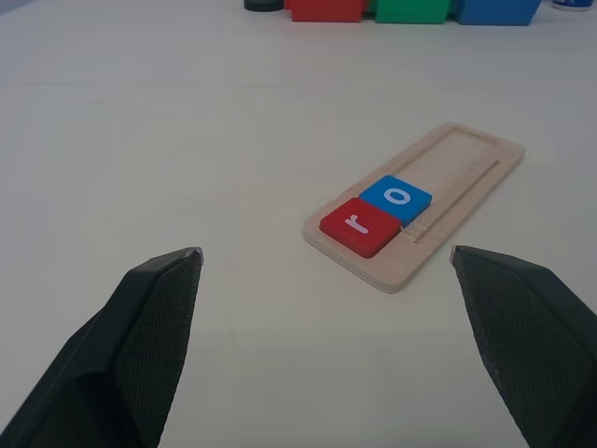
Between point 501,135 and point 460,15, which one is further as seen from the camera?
point 460,15

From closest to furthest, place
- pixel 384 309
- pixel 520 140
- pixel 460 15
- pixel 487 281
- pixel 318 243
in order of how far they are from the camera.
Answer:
1. pixel 487 281
2. pixel 384 309
3. pixel 318 243
4. pixel 520 140
5. pixel 460 15

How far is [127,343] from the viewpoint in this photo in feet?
0.202

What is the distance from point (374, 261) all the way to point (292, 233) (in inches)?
1.81

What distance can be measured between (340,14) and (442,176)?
381 mm

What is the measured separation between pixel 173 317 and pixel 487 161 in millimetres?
224

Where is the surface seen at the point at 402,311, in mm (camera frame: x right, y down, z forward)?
(44, 36, 156)

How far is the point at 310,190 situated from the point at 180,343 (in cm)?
14.9

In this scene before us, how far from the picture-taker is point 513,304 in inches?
3.01

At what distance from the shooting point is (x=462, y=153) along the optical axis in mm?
244

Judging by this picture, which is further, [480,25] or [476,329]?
[480,25]

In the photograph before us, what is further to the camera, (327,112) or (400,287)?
(327,112)

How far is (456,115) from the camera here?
11.51 inches

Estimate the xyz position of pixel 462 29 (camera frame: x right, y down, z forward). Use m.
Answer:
(0.218, -0.261, 0.486)

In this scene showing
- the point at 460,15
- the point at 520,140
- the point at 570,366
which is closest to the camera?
the point at 570,366

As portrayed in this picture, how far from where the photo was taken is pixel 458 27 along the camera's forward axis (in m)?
0.490

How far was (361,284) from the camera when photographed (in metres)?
0.170

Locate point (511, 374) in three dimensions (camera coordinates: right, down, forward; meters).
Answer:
(0.045, 0.031, 0.077)

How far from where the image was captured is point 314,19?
50.7cm

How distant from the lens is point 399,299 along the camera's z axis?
0.533 feet

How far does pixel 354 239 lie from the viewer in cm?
17.8

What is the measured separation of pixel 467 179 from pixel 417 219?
0.054 metres
